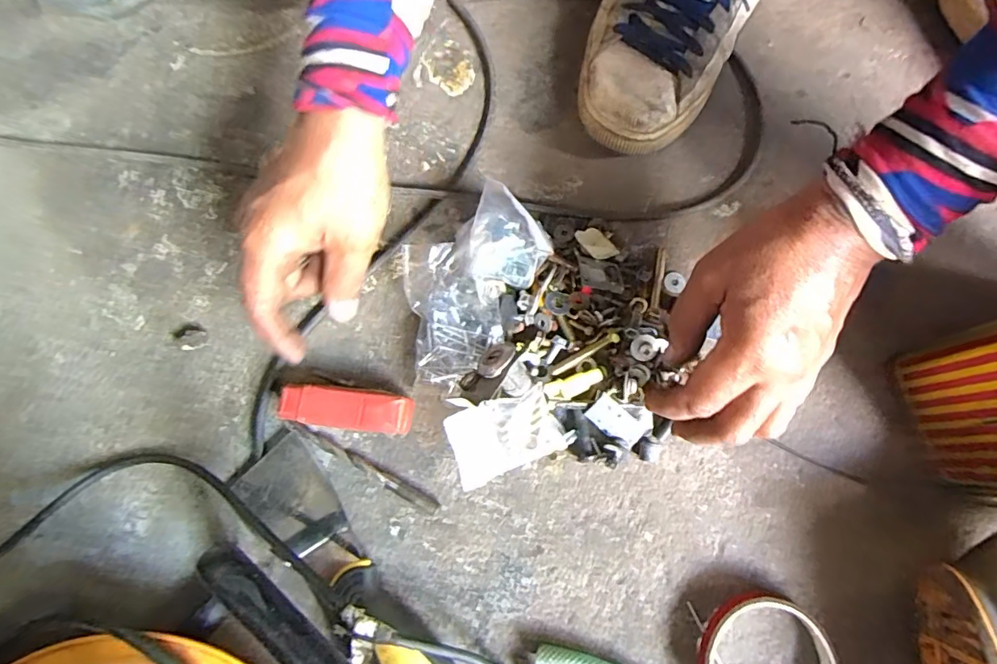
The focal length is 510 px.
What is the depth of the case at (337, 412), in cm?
35.5
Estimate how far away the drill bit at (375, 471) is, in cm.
35.4
